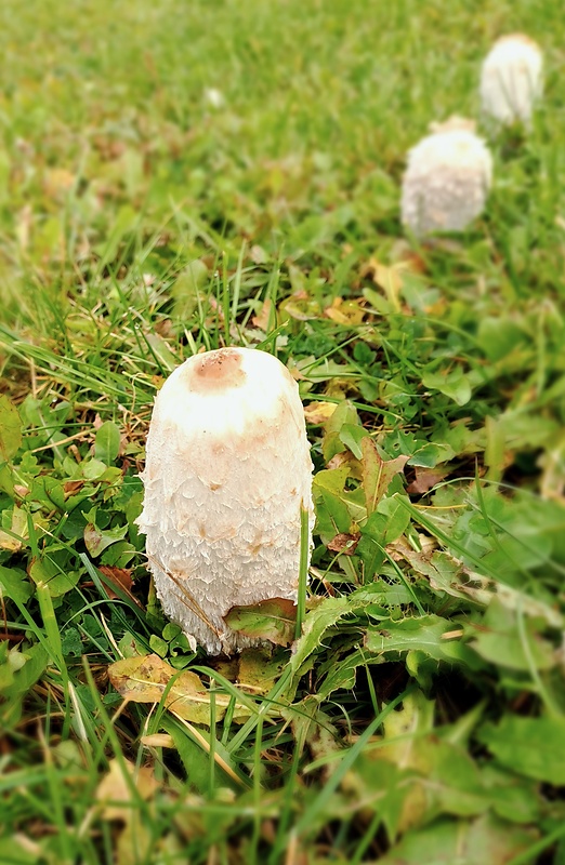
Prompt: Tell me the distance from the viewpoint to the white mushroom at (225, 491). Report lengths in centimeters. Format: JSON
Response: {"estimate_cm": 30.5}

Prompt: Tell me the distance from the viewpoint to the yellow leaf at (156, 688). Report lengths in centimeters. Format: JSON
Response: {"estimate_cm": 31.7}

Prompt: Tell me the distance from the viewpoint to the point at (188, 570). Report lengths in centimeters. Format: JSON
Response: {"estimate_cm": 32.2}

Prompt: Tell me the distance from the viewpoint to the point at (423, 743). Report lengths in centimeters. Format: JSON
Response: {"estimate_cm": 25.4}

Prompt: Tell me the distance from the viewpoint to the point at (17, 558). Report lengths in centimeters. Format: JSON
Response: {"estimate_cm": 36.2}

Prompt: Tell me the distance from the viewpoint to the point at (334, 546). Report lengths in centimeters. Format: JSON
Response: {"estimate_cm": 35.1}

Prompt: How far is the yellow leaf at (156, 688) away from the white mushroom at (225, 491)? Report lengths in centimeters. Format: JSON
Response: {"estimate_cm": 6.6}

